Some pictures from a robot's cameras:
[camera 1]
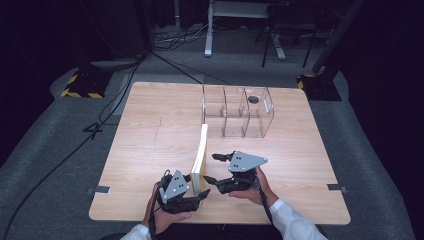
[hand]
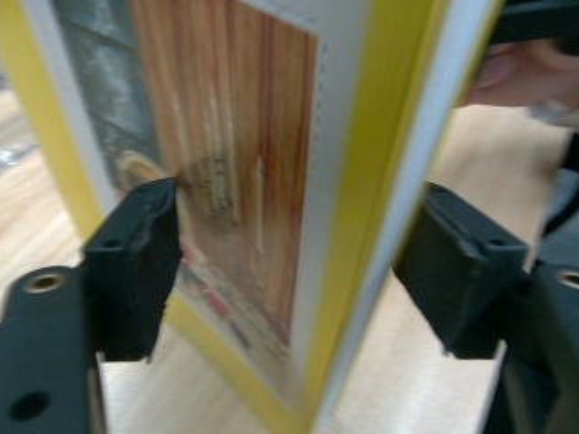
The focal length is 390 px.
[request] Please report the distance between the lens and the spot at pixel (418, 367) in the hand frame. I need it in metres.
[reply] 0.178 meters.
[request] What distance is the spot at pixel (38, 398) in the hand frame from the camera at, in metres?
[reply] 0.049 meters.
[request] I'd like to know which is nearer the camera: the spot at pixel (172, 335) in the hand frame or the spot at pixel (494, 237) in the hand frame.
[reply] The spot at pixel (494, 237) in the hand frame.
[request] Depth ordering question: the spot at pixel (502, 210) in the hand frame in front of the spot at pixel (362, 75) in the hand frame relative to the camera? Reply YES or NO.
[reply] NO.
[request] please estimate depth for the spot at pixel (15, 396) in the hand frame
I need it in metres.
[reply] 0.047 meters.
